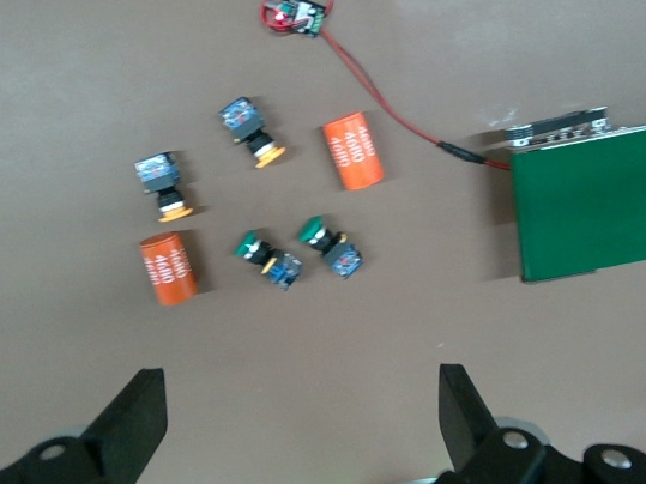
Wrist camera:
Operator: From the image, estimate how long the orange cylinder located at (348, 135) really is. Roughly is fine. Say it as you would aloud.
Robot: eight centimetres
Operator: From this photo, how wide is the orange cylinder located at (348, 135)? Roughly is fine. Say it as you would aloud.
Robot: five centimetres
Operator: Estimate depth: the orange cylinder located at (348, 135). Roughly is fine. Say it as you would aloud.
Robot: fifty-one centimetres
